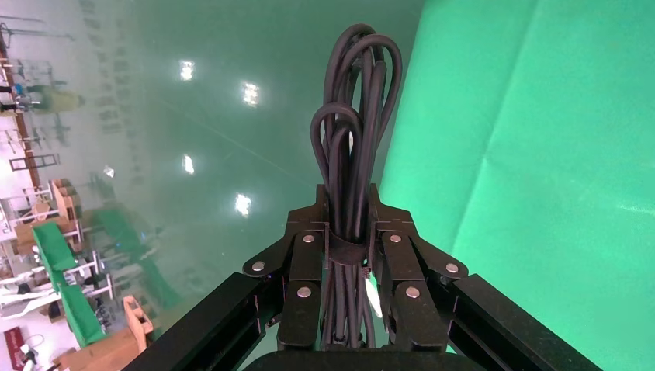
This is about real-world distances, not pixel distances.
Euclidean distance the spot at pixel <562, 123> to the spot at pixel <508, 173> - 2.7 inches
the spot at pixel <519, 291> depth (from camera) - 14.7 inches
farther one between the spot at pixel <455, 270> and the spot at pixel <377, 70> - The spot at pixel <377, 70>
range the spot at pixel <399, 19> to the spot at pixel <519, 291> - 13.3 inches
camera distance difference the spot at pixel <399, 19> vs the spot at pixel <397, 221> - 9.9 inches
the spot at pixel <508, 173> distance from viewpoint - 13.9 inches
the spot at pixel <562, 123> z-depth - 12.2 inches
